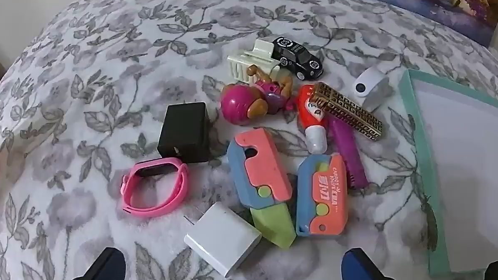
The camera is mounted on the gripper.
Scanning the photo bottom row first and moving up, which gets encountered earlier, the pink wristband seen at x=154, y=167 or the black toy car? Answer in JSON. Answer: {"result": "the pink wristband"}
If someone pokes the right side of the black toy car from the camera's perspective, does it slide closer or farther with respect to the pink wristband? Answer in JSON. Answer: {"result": "closer"}
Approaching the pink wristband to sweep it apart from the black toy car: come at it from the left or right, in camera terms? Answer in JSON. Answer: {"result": "right"}
